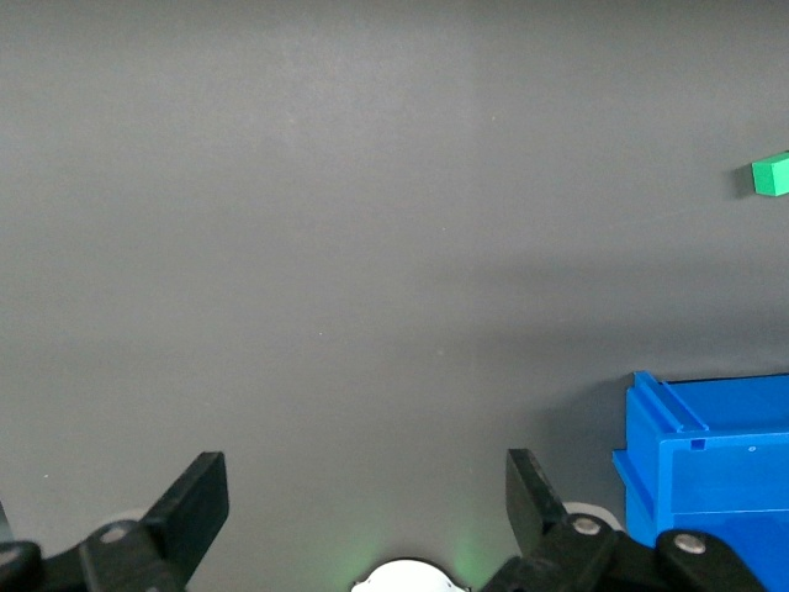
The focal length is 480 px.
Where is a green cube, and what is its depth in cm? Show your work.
Location: (771, 172)
Edges: (770, 158), (770, 195)
Span in the image = 195 - 158 = 37 px
True span ≈ 3.8 cm
Distance from the camera = focal length * true span / span in the image = 480 * 3.8 / 37 = 49.3 cm
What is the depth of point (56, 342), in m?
0.678
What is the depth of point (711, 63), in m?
0.496
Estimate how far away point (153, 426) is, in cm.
70.4
